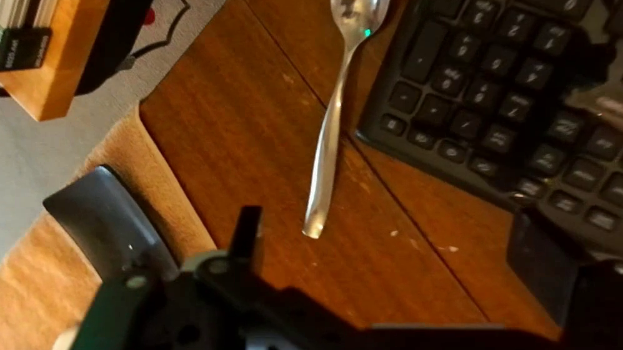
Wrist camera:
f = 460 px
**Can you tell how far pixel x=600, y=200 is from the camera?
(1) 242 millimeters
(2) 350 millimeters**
1

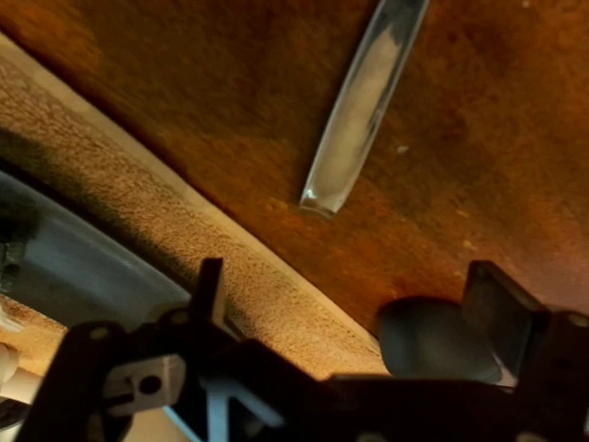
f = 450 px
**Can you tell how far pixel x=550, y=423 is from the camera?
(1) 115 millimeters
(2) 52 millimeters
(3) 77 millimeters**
3

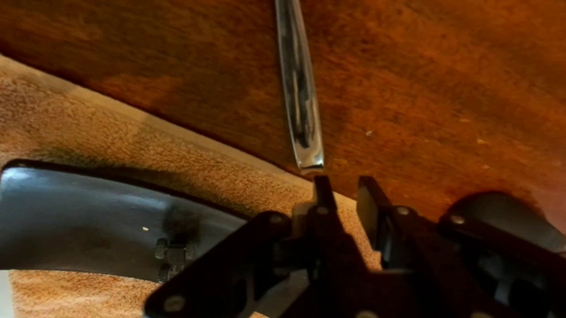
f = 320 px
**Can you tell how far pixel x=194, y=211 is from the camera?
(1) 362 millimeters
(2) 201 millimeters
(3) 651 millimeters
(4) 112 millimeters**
2

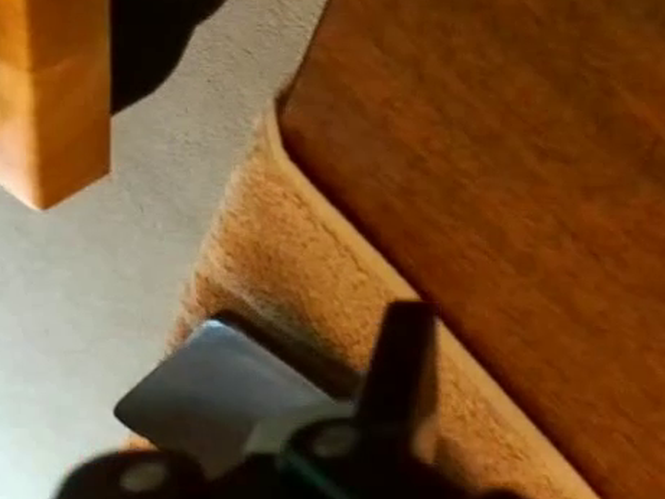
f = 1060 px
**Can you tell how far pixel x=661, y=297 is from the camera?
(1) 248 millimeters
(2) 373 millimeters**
1

